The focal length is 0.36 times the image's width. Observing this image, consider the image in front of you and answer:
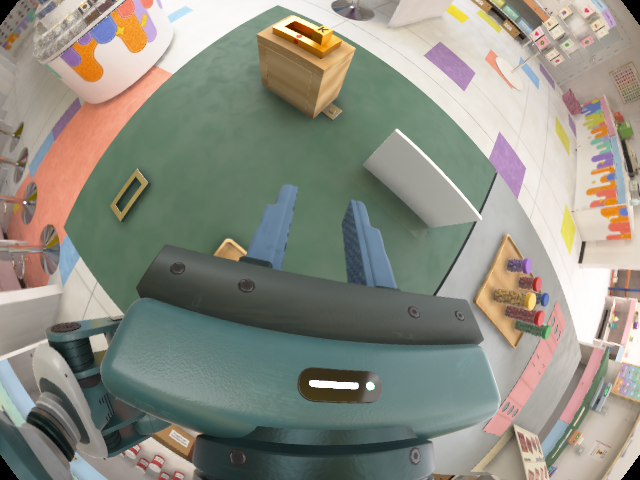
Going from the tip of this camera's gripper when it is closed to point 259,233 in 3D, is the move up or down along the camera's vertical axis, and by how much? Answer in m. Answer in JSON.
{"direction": "down", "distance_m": 0.020}

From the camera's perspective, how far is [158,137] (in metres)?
0.265

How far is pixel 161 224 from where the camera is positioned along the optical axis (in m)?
0.264

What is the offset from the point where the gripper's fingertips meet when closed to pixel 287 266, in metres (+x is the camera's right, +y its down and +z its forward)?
(-0.041, 0.056, 0.135)

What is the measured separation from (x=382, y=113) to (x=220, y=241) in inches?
11.82

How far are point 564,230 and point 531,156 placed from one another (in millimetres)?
979

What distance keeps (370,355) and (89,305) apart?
1.799 meters

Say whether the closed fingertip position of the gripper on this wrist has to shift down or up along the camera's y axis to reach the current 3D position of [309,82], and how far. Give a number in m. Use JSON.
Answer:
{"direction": "up", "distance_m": 0.160}

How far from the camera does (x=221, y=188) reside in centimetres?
27.8

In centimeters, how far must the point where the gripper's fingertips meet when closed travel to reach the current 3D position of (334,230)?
14.7

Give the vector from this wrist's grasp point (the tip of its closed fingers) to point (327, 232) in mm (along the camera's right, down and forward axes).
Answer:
(9, 13, 144)

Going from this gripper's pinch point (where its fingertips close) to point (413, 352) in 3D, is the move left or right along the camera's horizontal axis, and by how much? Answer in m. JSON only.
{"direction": "right", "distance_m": 0.024}

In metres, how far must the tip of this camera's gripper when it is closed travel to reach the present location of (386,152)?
0.137

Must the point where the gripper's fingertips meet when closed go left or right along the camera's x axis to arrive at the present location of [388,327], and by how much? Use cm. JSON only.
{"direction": "right", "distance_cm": 1.8}

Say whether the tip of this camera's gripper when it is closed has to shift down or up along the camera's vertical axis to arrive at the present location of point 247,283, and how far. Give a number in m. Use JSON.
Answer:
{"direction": "down", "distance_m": 0.034}

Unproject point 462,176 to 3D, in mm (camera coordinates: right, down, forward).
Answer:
(241, -107, 331)

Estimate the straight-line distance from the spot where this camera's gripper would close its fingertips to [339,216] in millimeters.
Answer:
149

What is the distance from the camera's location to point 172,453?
72.9 centimetres

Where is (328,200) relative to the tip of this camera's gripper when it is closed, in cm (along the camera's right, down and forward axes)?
(1.0, -2.8, 14.6)

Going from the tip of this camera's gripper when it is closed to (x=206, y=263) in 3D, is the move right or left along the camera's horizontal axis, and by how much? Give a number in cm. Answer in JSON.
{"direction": "left", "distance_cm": 3.3}
